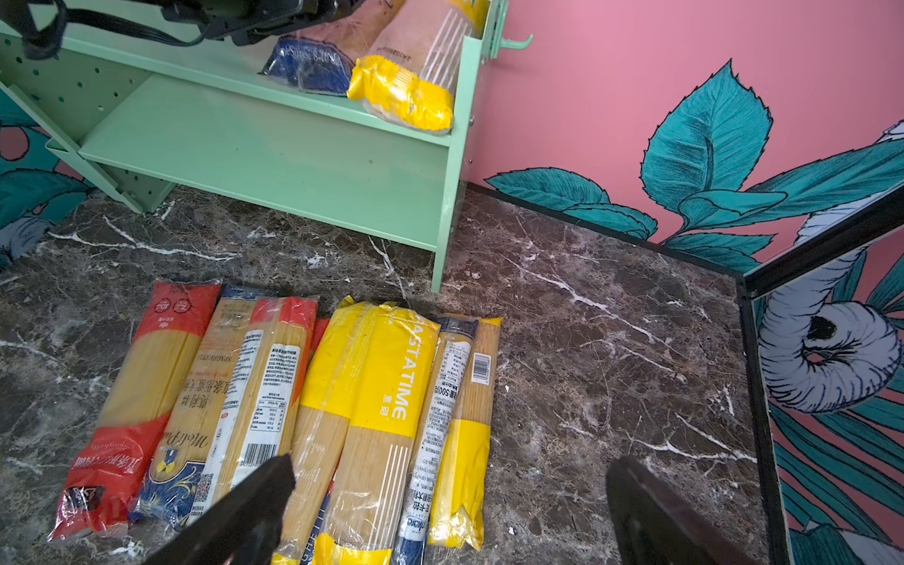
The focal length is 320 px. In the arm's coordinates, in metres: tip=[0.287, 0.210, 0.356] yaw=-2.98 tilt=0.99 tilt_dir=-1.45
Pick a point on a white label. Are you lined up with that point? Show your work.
White label: at (419, 497)
Going straight down, the gripper lands at: (429, 483)
Gap right in the image ≈ -0.010 m
Gap up in the image ≈ -0.012 m
Image right, in the arm's axes = (cos(yaw), sin(yaw)) = (cos(-2.98), sin(-2.98)) = (-0.987, -0.161)
Image up, in the arm's axes = (-sin(yaw), cos(yaw)) = (0.161, -0.987)
Move = gap right × image right + gap up × image up = -0.010 × (-0.987, -0.161) + (-0.012) × (0.161, -0.987) = (0.008, 0.013) m
Target = tip + move = (0.287, 0.210) + (0.008, 0.013) = (0.295, 0.223) m
Length of the move = √(0.008² + 0.013²) = 0.015 m
Lined up (within 0.02 m)? 0.015 < 0.02, so yes
